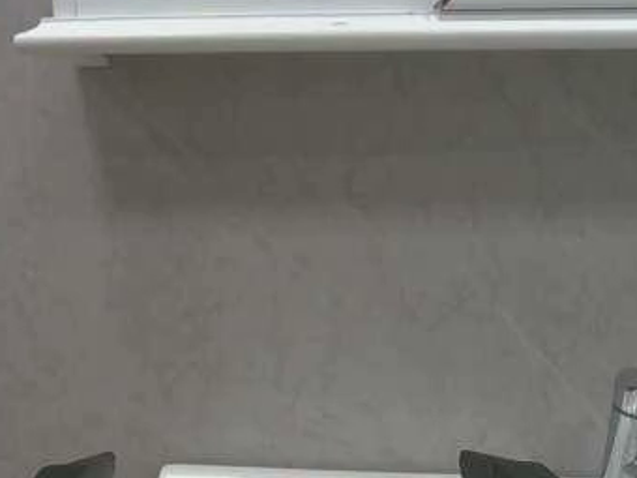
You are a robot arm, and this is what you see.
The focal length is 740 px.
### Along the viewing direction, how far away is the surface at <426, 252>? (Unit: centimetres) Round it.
65

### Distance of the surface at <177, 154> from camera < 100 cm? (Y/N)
Y

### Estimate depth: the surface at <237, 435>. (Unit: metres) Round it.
0.67

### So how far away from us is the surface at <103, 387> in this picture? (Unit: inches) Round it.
26

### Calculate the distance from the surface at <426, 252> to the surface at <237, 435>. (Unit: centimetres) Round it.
24

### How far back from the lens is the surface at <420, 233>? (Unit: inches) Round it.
25

